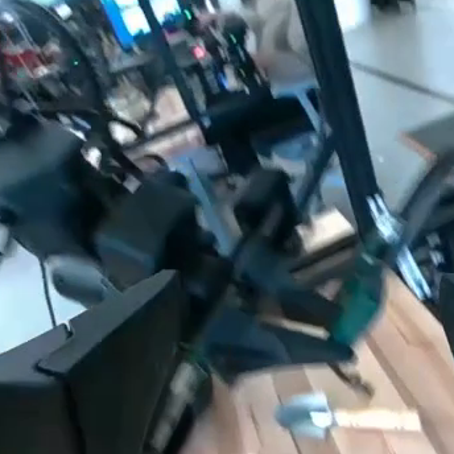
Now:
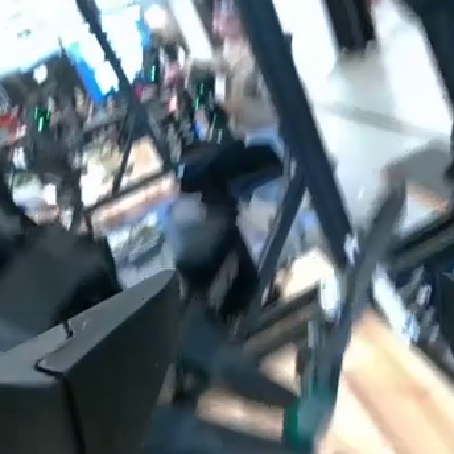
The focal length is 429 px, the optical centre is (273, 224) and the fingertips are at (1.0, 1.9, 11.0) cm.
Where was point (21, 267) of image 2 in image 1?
[129, 202]
